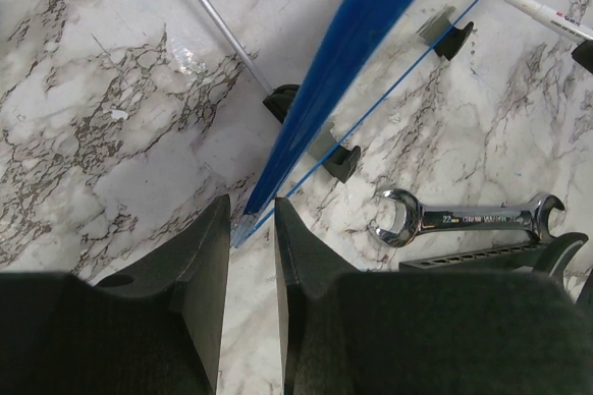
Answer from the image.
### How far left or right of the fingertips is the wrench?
Right 11.8 cm

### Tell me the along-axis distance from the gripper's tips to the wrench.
7.0 cm

